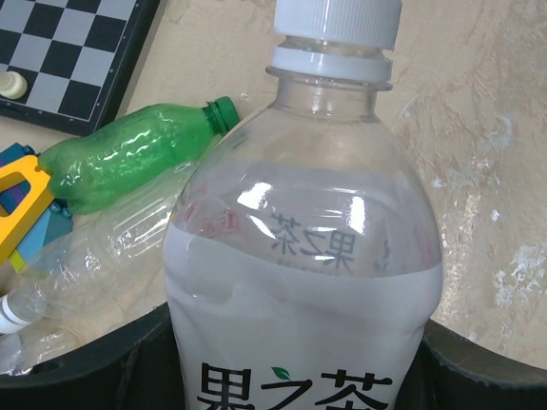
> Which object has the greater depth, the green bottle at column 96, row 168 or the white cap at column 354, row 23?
the green bottle
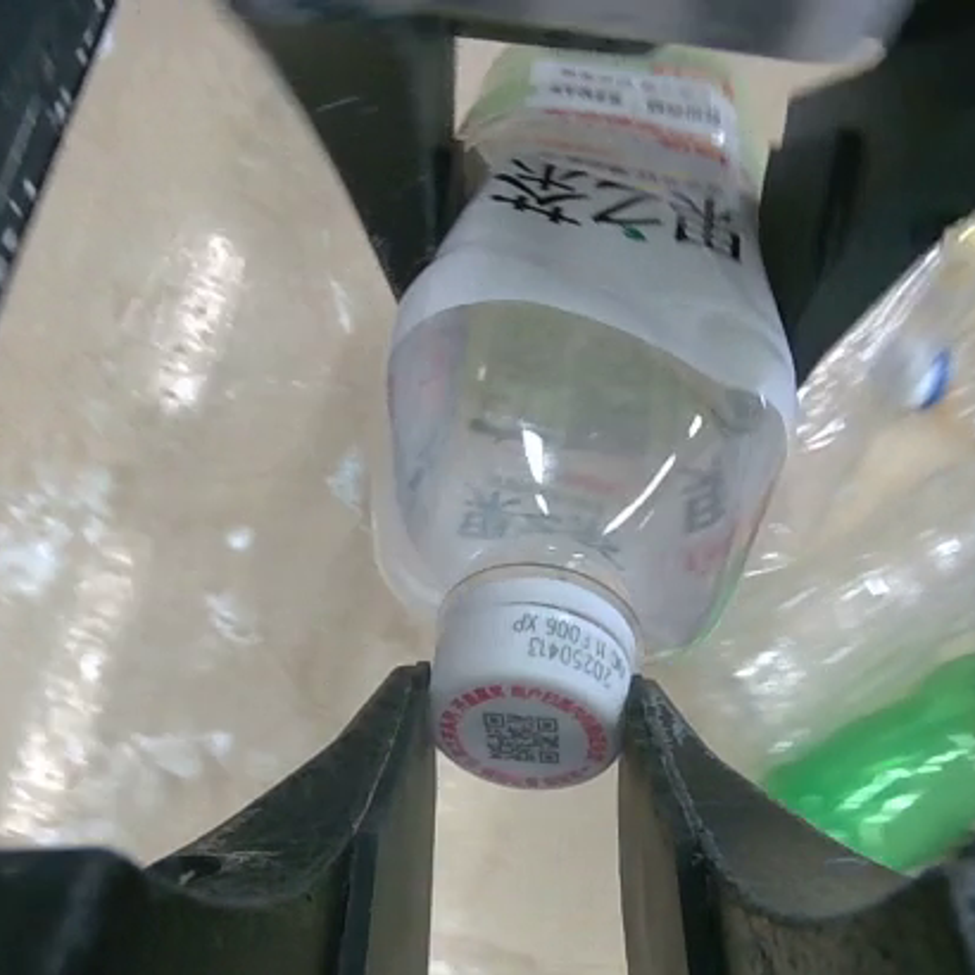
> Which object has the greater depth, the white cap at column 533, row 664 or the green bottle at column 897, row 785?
the green bottle
